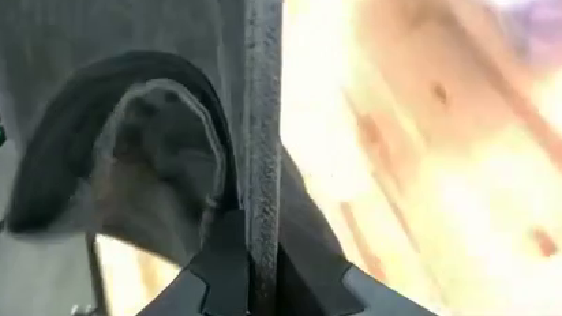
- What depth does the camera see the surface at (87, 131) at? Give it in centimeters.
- It's about 15.5cm away.
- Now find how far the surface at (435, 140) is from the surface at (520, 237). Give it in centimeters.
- Estimated: 9.9cm.
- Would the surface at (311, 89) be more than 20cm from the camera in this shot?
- Yep.
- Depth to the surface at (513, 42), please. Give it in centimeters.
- Approximately 39.7cm.
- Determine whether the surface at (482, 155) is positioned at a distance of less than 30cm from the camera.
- Nope.
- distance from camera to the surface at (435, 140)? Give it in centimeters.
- About 40.6cm.
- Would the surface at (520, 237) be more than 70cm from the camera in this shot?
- Nope.
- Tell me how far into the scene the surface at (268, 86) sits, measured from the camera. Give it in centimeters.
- Roughly 7.8cm from the viewpoint.
